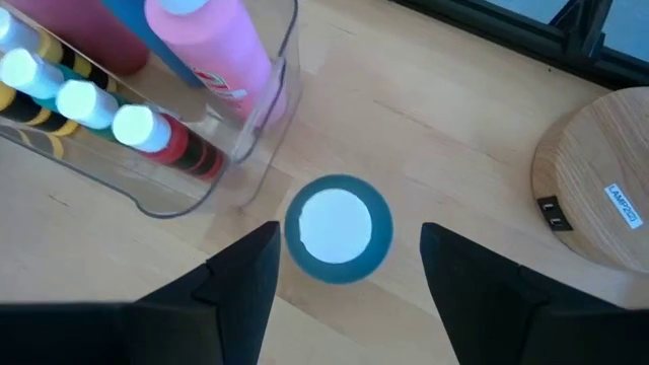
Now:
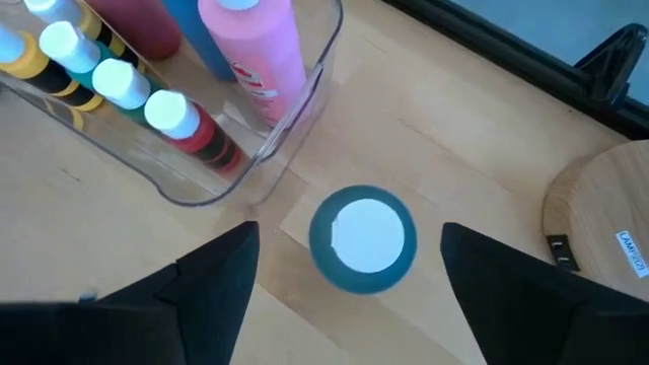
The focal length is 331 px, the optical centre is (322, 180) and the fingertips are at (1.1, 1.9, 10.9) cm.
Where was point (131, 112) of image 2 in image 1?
[102, 131]
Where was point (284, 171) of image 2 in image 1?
[267, 169]
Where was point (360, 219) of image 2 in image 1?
[325, 210]
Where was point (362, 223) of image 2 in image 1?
[327, 214]
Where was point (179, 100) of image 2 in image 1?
[146, 114]
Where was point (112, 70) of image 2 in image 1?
[74, 92]
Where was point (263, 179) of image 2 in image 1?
[248, 180]
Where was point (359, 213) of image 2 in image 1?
[323, 204]
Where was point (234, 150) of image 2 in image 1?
[215, 155]
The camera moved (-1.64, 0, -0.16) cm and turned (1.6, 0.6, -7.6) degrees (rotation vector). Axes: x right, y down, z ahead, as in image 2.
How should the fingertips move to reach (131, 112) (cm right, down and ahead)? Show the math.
Match in image 1: (102, 131)
Lens distortion: small
With the camera's turn undone = (102, 131) rotated by (-1.6, -0.6, 7.6) degrees = (106, 111)
Shift in x = 106 − 131 = -25 px
Pixels from centre = 106 − 322 = -216 px
Depth = (focal length × move right − pixels from centre × move ahead) / shift = (331 × (-1.64) − (-216) × (-0.16)) / (-25) = (-542.84 − 34.56) / (-25) = -577.4 / (-25) = 23.1 cm
Right of the camera ≈ -13.5 cm
Down from the camera ≈ -4.8 cm
Offset = (right, down, depth) − fingertips = (-13.5, -4.8, 23.1) − (1.1, 1.9, 10.9) = (-14.6, -6.7, 12.2) cm
Between the fingers? no
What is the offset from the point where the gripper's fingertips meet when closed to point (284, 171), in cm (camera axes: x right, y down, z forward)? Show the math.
Match in image 1: (267, 169)
Lens distortion: small
With the camera's turn undone = (267, 169) rotated by (-1.6, -0.6, 7.6) degrees = (265, 171)
Shift in x = 265 − 284 = -19 px
Pixels from centre = 265 − 322 = -57 px
Depth = (focal length × move right − pixels from centre × move ahead) / shift = (331 × (-1.64) − (-57) × (-0.16)) / (-19) = (-542.84 − 9.12) / (-19) = -551.96 / (-19) = 29.1 cm
Right of the camera = (x − centre x) × depth / focal length = (284 − 322) × 29.1 / 331 = -3.3 cm
Down from the camera = (y − centre y) × depth / focal length = (171 − 180) × 29.1 / 331 = -0.8 cm
Offset = (right, down, depth) − fingertips = (-3.3, -0.8, 29.1) − (1.1, 1.9, 10.9) = (-4.4, -2.7, 18.2) cm
Between the fingers? no
